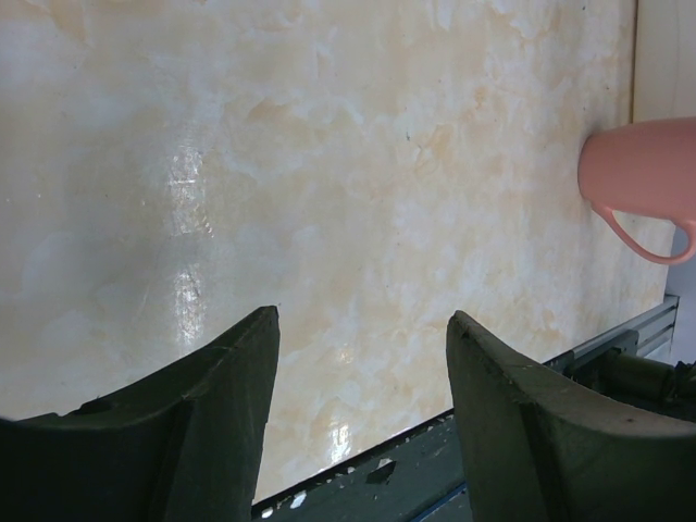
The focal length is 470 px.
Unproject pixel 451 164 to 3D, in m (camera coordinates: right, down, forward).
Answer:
(0.062, -0.058, 0.281)

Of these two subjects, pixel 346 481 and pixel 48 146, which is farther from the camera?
pixel 346 481

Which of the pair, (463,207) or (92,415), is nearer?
(92,415)

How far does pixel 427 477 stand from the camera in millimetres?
313

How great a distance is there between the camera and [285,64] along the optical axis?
0.195m

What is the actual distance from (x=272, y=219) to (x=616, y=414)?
0.157 m

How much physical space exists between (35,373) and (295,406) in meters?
0.112

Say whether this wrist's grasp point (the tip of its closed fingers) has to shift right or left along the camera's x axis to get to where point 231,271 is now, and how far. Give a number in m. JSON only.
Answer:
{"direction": "left", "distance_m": 0.051}

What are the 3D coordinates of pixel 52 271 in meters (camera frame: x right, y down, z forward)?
(-0.094, 0.003, 0.151)

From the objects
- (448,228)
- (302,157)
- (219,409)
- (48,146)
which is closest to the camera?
(219,409)

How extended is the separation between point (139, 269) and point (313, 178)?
84 millimetres

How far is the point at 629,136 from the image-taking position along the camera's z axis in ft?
1.218

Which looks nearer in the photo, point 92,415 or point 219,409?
point 92,415

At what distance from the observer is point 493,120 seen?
303 mm

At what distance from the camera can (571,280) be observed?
1.414ft

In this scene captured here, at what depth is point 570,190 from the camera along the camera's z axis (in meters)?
0.398

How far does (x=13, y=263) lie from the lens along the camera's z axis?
0.470 ft

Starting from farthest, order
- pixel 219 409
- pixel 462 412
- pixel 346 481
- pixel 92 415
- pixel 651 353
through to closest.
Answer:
pixel 651 353 > pixel 346 481 > pixel 462 412 > pixel 219 409 > pixel 92 415

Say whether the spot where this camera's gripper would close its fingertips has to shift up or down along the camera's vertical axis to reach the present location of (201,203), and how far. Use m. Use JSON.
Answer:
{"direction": "up", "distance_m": 0.041}

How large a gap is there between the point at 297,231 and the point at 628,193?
0.982 ft

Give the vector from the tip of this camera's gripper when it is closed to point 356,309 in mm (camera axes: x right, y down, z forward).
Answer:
(1, 6, 97)

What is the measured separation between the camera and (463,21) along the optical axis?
267 millimetres

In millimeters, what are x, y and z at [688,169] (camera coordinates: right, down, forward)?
(246, -66, 330)

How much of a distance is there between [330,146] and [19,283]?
0.432ft

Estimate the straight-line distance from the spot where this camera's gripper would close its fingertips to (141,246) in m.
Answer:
0.083

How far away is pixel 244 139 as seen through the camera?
0.617ft

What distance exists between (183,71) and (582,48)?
33.8 cm
